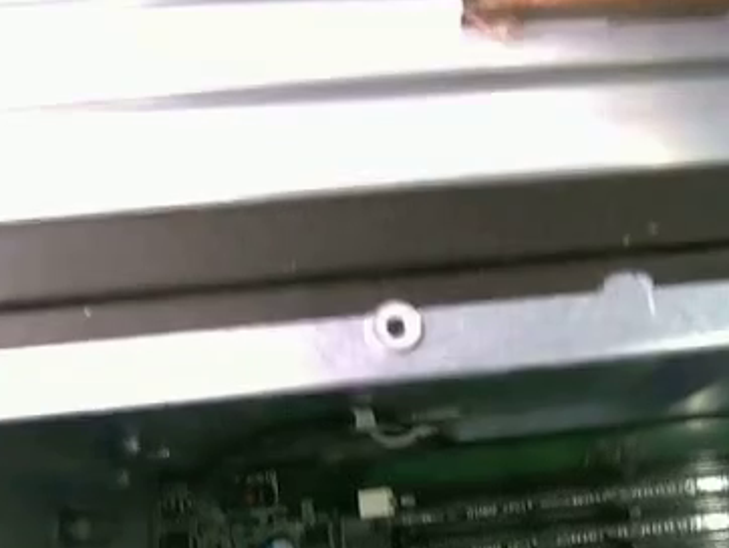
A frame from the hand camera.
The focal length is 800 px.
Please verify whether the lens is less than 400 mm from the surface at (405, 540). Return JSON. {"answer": true}
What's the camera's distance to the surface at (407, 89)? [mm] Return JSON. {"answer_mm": 277}
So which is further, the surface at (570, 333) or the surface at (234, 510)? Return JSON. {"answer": "surface at (234, 510)"}
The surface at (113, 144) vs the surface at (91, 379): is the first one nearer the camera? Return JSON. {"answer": false}
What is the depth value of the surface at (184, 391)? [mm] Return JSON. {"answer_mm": 76}
